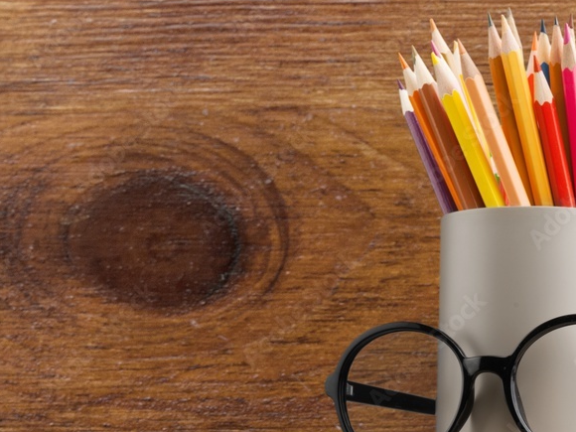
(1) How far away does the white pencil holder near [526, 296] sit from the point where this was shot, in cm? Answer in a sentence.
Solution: The white pencil holder near [526, 296] appears at a camera distance of 77.0 cm.
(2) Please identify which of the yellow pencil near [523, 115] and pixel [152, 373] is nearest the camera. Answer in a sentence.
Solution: Of the yellow pencil near [523, 115] and pixel [152, 373], the camera is closer to the yellow pencil near [523, 115].
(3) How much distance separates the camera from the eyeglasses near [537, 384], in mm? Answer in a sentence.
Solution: The eyeglasses near [537, 384] has a depth from the camera of 759 mm.
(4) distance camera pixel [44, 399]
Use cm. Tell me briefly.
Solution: The distance from the camera to pixel [44, 399] is 92.7 cm.
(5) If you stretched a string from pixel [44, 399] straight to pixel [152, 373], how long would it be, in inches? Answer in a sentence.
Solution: Measured point to point, pixel [44, 399] and pixel [152, 373] are 2.1 in apart.
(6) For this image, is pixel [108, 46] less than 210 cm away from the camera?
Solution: yes
